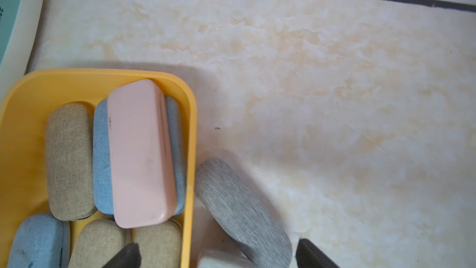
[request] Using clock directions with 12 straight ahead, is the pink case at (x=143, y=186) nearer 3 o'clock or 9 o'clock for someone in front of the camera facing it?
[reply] 3 o'clock
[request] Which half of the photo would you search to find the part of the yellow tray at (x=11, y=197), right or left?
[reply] left
